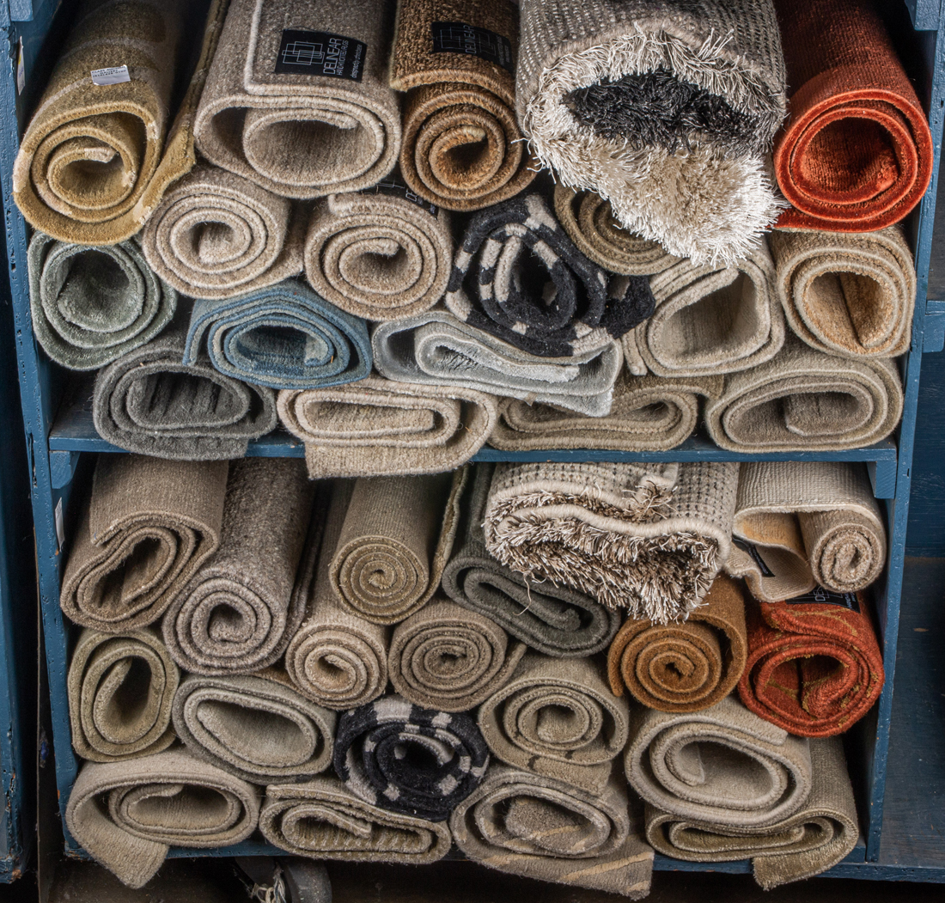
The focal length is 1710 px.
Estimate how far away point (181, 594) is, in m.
1.473
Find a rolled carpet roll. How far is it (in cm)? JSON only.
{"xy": [616, 529], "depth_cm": 140.9}
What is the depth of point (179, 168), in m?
1.294
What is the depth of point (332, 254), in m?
1.325
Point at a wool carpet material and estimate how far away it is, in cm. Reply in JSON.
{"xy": [493, 363], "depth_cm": 137.4}
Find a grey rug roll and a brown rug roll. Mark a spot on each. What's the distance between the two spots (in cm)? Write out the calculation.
Grey rug roll: pixel (248, 573), depth ≈ 146.8 cm
Brown rug roll: pixel (141, 538), depth ≈ 145.0 cm
Difference across the image ≈ 9.4 cm
Depth difference = 146.8 - 145.0 = 1.8 cm
Total distance = √(difference across the image² + depth difference²) = √(9.4² + 1.8²) = 9.6 cm
